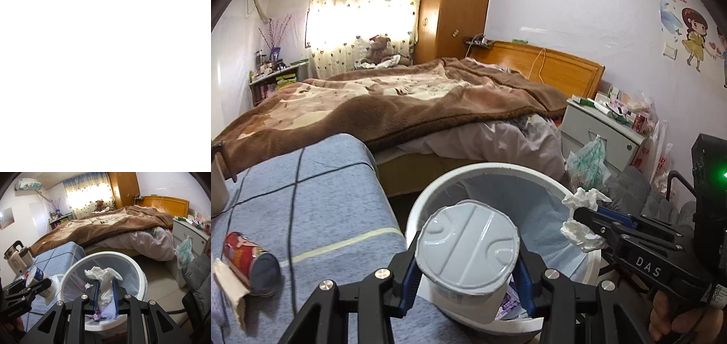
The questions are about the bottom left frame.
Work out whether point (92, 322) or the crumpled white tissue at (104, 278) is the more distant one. point (92, 322)
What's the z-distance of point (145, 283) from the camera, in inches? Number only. 6.2
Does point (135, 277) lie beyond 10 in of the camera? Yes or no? No
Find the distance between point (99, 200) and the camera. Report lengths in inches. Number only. 80.2
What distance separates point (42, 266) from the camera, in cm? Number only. 33.9
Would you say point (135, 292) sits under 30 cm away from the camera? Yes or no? Yes
